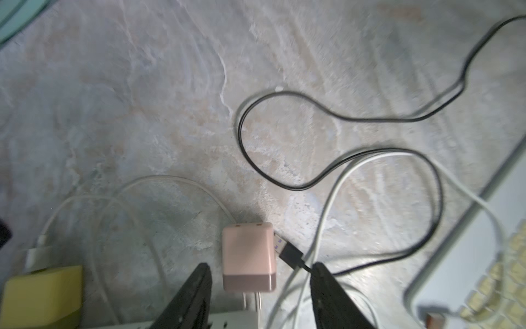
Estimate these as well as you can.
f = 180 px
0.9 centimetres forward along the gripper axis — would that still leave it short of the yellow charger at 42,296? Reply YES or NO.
YES

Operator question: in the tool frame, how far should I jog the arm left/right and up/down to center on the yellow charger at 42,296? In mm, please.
It's 161 millimetres left and 53 millimetres down in the gripper's frame.

